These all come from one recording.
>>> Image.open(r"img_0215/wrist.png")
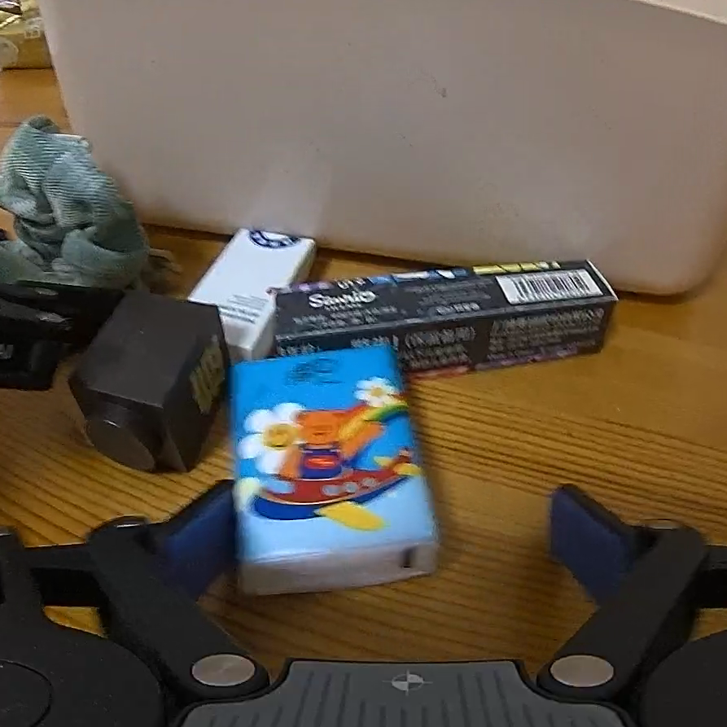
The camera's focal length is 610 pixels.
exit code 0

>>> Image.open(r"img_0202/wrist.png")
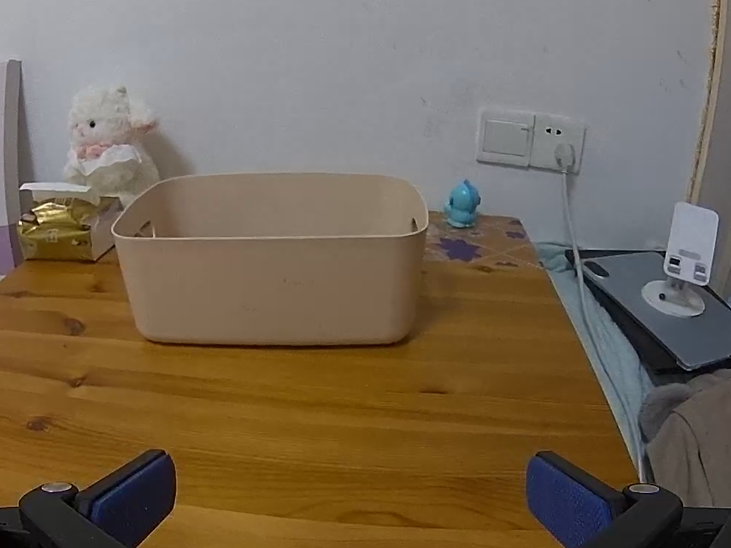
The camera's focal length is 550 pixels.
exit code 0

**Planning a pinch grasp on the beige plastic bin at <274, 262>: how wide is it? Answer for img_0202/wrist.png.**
Roughly 0.276 m.

